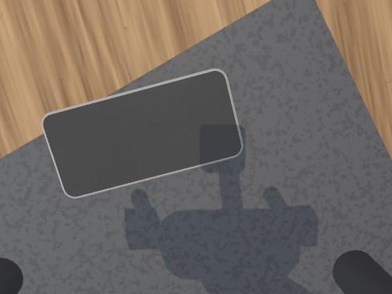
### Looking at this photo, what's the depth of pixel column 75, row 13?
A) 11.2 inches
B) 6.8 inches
A) 11.2 inches

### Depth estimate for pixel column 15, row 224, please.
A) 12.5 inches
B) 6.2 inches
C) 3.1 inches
A) 12.5 inches

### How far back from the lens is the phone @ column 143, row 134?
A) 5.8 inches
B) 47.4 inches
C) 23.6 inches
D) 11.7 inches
D) 11.7 inches

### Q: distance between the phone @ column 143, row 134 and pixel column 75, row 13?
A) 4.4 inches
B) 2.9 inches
A) 4.4 inches

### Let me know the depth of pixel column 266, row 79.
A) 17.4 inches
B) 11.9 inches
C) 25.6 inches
B) 11.9 inches

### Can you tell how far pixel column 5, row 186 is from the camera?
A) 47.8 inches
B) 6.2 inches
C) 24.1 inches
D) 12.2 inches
D) 12.2 inches

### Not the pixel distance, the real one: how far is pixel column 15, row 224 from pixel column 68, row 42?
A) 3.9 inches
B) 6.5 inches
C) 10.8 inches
B) 6.5 inches

